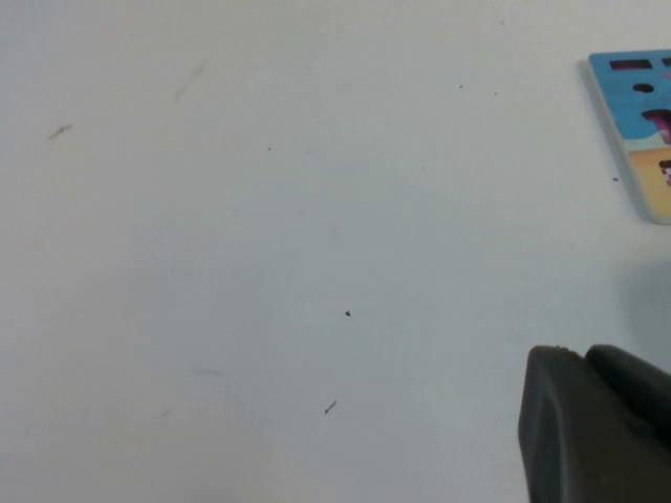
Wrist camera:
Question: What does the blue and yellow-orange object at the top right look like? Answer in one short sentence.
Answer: It looks like a flat board with a colourful picture on it, partly cut off by the photo's edge.

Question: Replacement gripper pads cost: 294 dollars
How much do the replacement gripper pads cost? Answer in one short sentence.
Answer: The replacement gripper pads cost 294 dollars.

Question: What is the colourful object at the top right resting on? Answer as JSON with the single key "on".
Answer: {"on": "white surface"}

Question: Is the spot at (435, 34) located more distant from the camera compared to the spot at (293, 192)? (yes/no)
Answer: Yes

Question: What's the depth to the spot at (382, 250)?
Answer: Approximately 32.6 cm

Question: Let me know the depth of the board @ (642, 105).
Answer: Approximately 38.4 cm

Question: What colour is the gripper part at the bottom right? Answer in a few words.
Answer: Dark grey or black

